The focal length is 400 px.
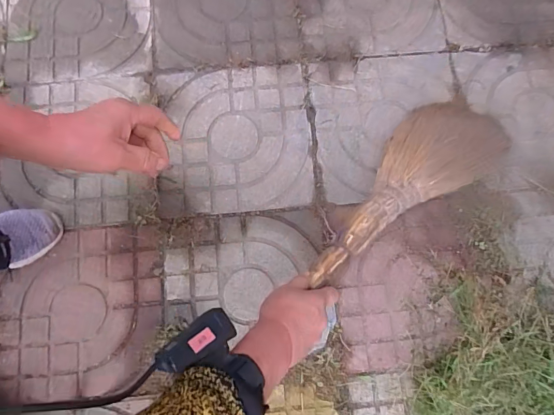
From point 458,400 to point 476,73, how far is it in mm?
606

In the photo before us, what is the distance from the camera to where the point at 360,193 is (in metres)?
0.73

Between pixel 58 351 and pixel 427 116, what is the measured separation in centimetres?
79.0

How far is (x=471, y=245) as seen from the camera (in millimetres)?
726

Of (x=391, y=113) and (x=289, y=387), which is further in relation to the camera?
(x=391, y=113)

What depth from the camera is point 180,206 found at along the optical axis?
734 millimetres

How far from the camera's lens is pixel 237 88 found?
78.1 cm

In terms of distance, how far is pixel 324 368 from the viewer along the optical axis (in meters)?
0.67

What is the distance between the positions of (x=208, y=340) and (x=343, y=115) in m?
0.55

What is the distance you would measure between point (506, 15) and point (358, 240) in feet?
2.06

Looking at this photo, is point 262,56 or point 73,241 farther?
point 262,56

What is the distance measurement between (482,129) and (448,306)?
13.16 inches

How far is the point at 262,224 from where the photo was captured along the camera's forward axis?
2.395ft

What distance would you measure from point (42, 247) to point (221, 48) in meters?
0.50

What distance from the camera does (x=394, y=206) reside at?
1.971 feet

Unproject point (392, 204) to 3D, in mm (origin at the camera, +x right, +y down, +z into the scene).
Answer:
(175, -4, 599)

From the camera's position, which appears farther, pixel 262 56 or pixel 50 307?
pixel 262 56

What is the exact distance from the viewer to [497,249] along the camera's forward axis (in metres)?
0.72

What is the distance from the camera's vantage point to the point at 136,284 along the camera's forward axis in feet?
2.32

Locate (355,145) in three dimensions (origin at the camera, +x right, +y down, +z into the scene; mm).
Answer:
(152, -120, 759)

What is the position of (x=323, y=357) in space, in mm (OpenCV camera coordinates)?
(79, 255, 669)
